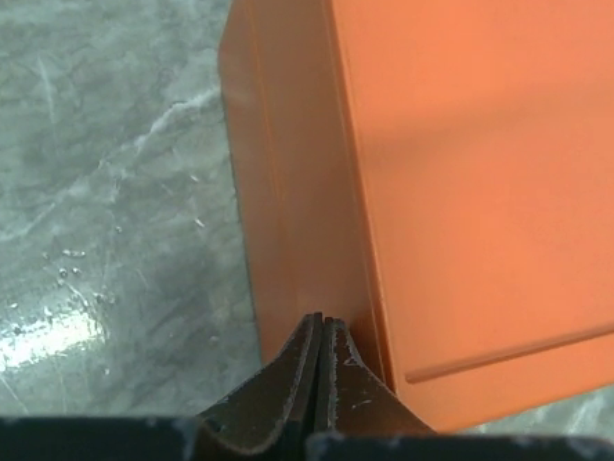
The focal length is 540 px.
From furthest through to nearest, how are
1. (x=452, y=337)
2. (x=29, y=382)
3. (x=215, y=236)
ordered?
(x=215, y=236) > (x=29, y=382) > (x=452, y=337)

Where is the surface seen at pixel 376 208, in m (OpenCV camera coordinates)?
(0.018, -0.006, 0.137)

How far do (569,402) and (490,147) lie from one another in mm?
236

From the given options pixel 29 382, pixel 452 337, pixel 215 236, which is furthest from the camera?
pixel 215 236

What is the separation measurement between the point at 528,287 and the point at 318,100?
79 millimetres

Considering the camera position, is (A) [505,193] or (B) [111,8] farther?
(B) [111,8]

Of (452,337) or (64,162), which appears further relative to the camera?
(64,162)

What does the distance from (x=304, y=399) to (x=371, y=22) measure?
101 millimetres

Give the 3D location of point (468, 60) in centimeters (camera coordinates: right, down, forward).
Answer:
(4.5, -4.7, 15.1)

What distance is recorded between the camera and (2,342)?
0.234 metres

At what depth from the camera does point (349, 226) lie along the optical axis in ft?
0.473

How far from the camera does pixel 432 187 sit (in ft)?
0.467

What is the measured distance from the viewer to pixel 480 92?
0.151 metres

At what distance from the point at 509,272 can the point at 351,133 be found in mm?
57

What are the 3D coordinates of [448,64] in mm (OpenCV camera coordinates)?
(39, -45, 149)

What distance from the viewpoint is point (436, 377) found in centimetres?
13.5

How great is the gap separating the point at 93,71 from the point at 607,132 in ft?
0.722

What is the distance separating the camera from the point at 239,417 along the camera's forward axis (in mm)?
78

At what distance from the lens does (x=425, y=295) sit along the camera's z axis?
0.137m

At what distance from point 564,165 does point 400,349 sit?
7.5cm

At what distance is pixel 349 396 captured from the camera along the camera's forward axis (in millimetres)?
87

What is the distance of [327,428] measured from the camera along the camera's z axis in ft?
0.243
